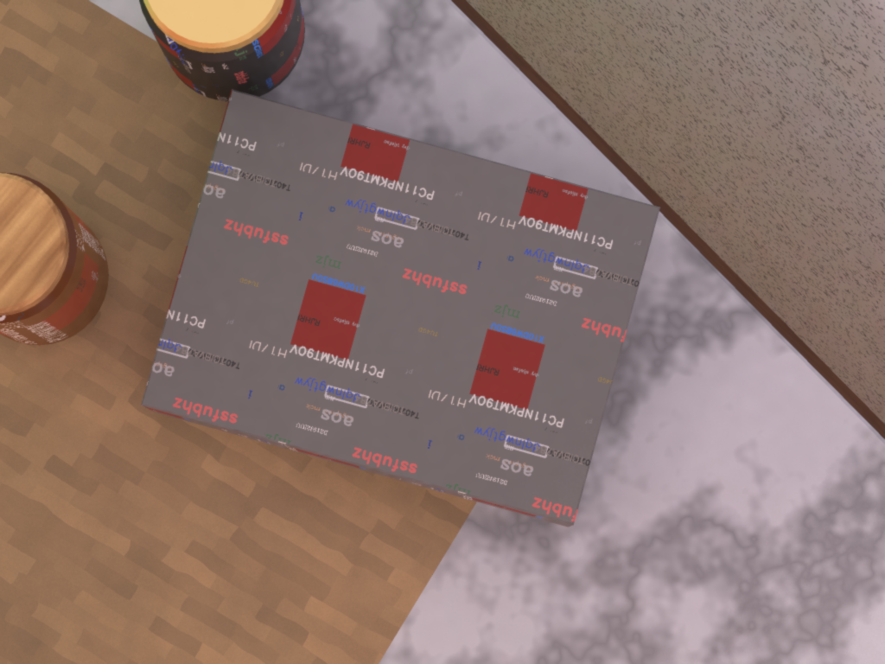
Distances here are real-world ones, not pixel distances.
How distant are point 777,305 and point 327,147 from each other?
33.77 inches

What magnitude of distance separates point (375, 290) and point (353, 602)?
160 millimetres

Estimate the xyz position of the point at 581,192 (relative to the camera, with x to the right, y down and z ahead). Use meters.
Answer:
(0.066, -0.067, 1.336)

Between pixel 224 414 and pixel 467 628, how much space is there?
166 millimetres

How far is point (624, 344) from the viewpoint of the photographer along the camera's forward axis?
4.563 ft

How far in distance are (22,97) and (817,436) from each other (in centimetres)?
43.2

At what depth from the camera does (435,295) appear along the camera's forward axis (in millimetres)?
1332

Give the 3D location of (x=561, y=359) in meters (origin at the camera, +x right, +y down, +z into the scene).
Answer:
(0.057, 0.013, 1.329)

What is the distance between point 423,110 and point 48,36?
0.629 ft

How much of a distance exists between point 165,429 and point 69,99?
0.566 feet

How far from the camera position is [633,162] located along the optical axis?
2153mm

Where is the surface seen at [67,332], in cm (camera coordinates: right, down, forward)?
(-18.3, 0.0, 136.4)

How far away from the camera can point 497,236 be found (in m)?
1.334

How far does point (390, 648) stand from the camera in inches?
54.24

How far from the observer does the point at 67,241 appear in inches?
49.45

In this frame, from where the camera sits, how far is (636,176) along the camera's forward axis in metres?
2.178

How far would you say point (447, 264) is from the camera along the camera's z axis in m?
1.333

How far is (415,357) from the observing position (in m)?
1.329
